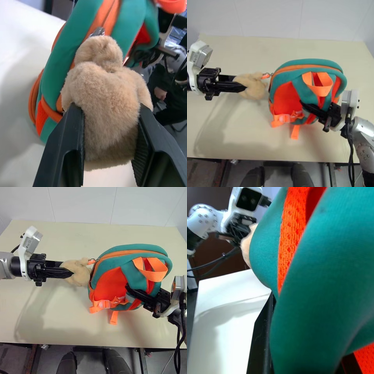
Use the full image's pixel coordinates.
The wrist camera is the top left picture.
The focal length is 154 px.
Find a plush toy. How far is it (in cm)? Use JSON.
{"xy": [105, 97], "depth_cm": 6.9}
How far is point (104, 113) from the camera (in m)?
0.068
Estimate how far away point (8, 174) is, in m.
0.215
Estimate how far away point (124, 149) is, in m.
0.070
